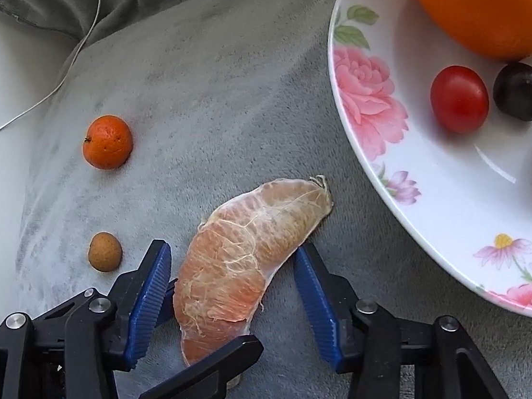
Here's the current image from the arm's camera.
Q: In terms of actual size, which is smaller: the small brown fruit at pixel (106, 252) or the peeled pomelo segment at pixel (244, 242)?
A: small brown fruit
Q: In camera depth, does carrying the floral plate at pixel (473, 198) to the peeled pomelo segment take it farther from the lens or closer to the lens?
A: farther
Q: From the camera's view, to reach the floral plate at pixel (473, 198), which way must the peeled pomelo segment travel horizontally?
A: right
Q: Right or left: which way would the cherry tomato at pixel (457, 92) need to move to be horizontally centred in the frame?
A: left
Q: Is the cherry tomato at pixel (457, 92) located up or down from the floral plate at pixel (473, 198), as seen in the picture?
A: up
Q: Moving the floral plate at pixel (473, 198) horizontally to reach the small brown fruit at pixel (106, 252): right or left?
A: left
